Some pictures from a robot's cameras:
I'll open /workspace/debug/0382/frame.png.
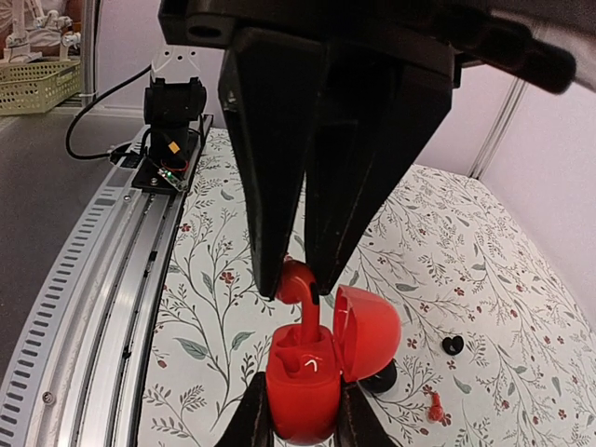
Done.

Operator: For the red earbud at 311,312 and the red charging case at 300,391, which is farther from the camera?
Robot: the red earbud
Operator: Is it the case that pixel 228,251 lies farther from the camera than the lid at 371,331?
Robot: Yes.
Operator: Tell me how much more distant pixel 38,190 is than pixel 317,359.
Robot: 26.7 cm behind.
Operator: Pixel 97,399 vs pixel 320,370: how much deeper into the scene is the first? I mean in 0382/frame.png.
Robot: Roughly 11.3 cm farther from the camera.
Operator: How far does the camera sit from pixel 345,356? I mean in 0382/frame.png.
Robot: It's roughly 7.7 cm from the lens.
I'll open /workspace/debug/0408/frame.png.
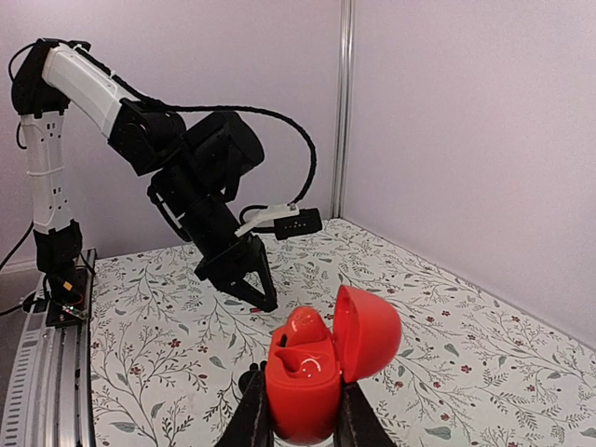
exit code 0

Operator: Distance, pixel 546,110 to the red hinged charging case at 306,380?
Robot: Around 62.6 cm, point to point.
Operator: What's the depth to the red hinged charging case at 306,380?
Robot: Roughly 7.3 cm.
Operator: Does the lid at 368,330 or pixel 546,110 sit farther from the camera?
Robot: Pixel 546,110 is deeper.
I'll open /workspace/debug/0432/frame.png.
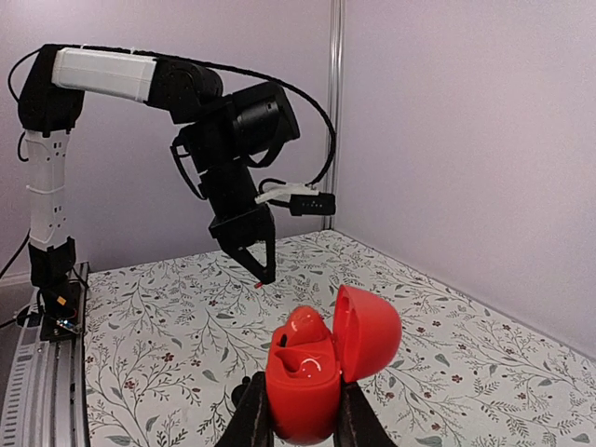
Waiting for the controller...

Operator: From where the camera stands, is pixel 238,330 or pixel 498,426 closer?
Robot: Looks like pixel 498,426.
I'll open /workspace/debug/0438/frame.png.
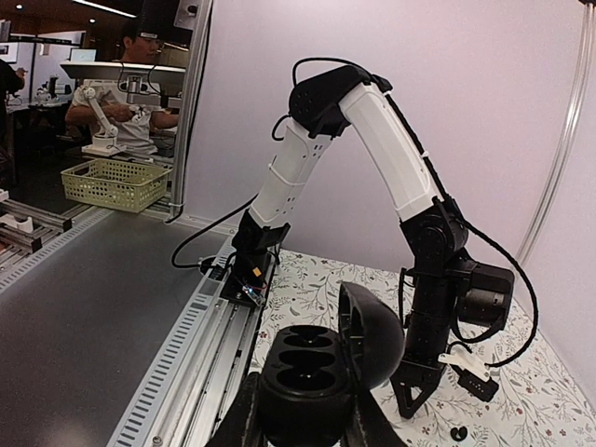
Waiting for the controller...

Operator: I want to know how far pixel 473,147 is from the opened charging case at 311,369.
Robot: Somewhere around 81.3 cm.
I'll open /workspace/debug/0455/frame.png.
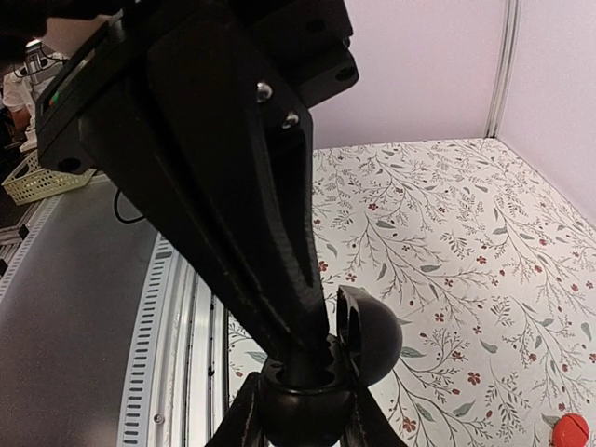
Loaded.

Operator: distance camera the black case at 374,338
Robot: Around 6.6 cm.
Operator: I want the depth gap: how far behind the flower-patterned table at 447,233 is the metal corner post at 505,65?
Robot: 17.6 cm farther.
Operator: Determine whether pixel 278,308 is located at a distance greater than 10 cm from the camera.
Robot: No.
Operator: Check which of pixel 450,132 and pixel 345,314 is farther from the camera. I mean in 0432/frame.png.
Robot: Pixel 450,132 lies farther out.
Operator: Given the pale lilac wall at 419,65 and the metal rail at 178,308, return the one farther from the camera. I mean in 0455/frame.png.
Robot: The pale lilac wall is further away.
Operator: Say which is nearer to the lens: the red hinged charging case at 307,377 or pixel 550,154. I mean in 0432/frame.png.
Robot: Pretty sure it's the red hinged charging case at 307,377.
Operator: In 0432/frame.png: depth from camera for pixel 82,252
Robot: I'd estimate 66.4 cm.
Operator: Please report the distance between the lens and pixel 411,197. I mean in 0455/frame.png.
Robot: Maybe 56.2 cm.
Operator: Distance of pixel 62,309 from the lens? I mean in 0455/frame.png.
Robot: Roughly 39.5 cm from the viewpoint.
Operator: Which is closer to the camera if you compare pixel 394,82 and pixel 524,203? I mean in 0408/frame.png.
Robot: Pixel 524,203 is the nearer one.
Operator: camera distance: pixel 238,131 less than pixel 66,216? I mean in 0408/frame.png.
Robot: Yes.
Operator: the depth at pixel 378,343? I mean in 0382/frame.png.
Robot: About 7.5 cm.
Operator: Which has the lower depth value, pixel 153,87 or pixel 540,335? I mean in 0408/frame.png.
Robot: pixel 540,335
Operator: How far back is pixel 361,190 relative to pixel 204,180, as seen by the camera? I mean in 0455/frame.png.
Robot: It's 52.4 cm farther away.
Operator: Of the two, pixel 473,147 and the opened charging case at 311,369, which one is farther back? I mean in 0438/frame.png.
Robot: Pixel 473,147.
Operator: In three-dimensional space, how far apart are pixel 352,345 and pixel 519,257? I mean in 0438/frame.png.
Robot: Straight line: 98.2 cm.
